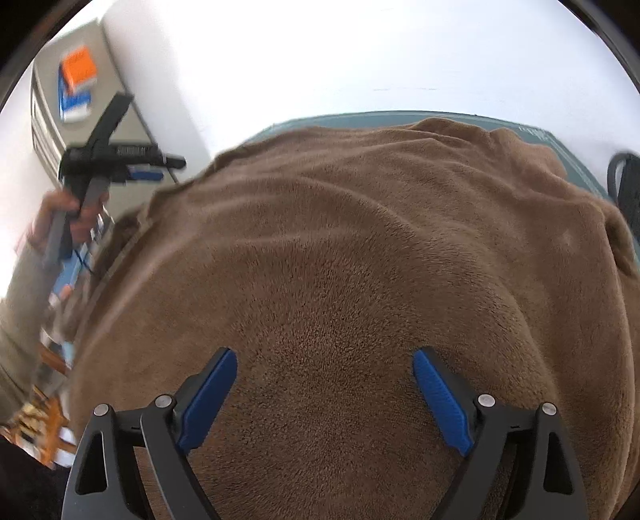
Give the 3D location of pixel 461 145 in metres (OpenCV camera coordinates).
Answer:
(0.158, -0.154, 0.220)

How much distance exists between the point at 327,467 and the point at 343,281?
92 millimetres

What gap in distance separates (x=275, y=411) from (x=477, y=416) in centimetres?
8.3

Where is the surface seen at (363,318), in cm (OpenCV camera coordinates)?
(1.9, 1.9, 11.8)

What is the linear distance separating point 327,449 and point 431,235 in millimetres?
126

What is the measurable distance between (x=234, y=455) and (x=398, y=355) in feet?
0.297

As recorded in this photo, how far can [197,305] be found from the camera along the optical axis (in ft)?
0.468

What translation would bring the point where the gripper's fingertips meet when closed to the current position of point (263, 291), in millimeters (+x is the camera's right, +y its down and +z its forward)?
(-36, -29, 7)

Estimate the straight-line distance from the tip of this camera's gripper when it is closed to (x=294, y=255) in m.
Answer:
0.055

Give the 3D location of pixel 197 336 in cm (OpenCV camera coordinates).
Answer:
(-7.6, 3.4, 13.1)

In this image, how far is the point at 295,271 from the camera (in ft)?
0.450

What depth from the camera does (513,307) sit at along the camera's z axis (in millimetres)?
100

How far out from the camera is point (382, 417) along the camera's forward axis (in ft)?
0.301

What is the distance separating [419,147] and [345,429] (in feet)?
0.797

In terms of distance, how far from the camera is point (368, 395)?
9.9 cm

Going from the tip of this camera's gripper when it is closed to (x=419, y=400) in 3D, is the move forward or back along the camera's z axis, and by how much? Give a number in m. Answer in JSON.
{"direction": "back", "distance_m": 0.036}

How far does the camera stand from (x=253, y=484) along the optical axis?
7.8cm

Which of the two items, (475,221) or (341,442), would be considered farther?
(475,221)

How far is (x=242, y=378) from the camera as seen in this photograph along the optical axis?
111mm

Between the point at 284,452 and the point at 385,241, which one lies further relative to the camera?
the point at 385,241

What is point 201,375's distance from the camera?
3.09 inches

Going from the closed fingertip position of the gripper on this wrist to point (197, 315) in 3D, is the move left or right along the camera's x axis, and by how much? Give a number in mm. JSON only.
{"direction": "left", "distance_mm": 81}

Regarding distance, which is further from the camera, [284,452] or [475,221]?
[475,221]

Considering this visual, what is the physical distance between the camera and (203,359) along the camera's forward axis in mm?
121

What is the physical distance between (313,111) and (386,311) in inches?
27.27
